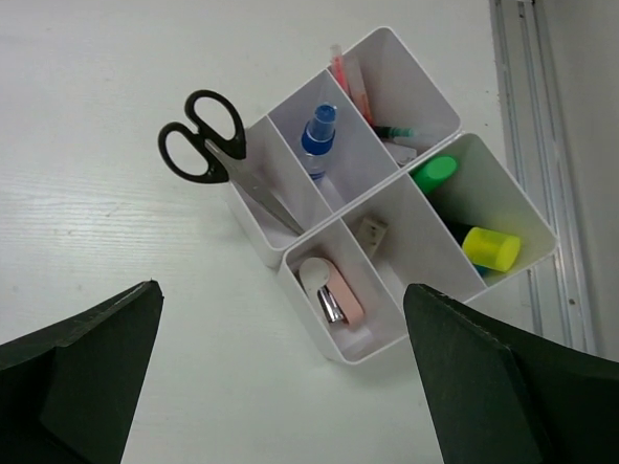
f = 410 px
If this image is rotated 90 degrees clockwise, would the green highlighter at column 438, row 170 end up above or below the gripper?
Below

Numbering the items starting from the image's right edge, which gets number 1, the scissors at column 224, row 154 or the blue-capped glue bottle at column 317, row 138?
The blue-capped glue bottle

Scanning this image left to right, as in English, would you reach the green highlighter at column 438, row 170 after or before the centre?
After

